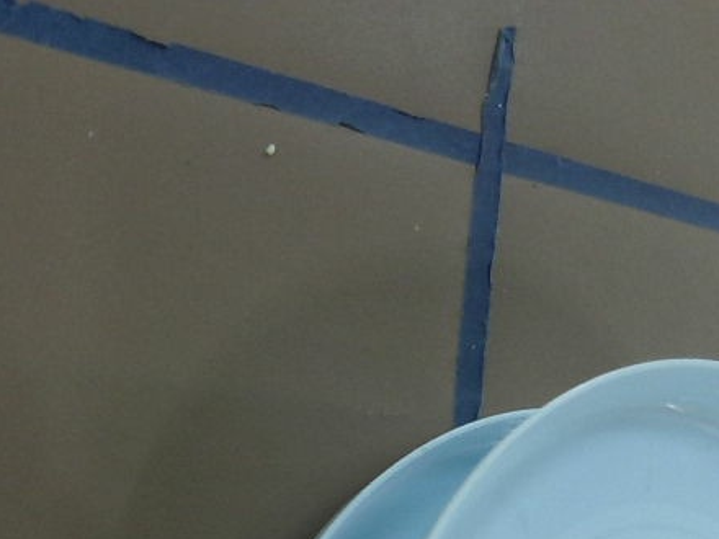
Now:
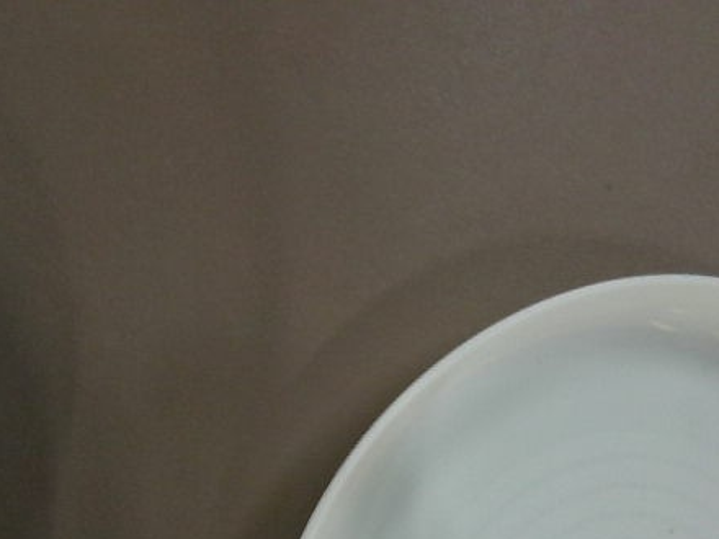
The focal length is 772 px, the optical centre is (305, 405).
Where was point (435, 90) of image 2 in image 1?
out of view
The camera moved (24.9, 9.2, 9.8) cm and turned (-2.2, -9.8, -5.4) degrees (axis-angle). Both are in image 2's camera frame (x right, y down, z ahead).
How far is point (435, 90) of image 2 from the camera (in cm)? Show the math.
In image 1: out of view, so can't triangulate
Depth ~ 16.3 cm
